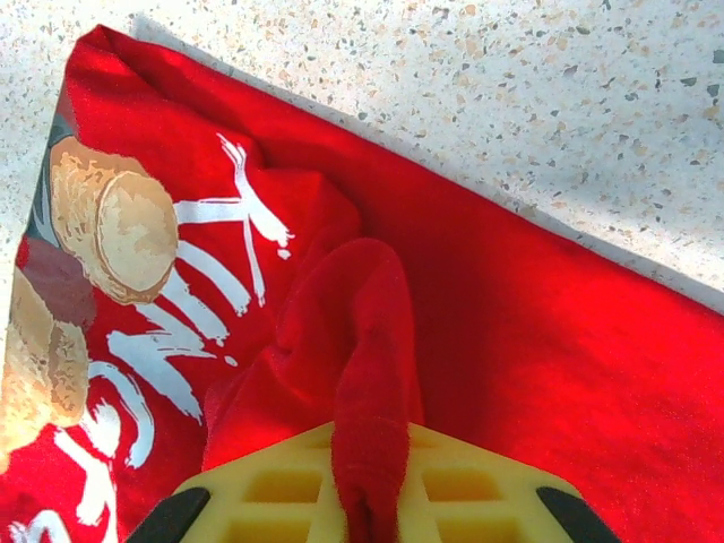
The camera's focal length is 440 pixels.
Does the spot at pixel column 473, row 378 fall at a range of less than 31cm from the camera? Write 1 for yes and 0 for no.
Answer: 1
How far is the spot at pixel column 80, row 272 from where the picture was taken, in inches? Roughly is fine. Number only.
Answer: 8
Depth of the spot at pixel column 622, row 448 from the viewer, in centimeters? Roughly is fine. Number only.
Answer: 14
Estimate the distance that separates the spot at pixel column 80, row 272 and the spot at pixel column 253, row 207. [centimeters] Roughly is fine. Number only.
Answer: 9
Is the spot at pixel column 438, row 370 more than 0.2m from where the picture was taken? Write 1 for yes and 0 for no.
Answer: 0
